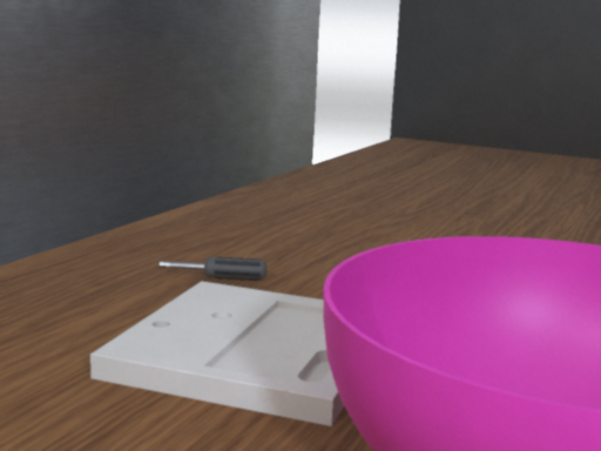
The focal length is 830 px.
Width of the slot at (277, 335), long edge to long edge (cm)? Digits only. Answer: 5.3
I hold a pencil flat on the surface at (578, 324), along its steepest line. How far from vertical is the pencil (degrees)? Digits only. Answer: 29
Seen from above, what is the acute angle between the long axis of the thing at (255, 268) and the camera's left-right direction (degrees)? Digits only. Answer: 2
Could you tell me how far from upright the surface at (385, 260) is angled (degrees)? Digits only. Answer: 2
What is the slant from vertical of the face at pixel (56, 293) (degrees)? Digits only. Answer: 90
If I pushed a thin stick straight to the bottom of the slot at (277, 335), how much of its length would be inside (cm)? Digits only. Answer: 0.5
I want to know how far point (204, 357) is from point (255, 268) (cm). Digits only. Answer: 22.3
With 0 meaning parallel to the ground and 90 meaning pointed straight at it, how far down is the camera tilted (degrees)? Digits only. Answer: 14
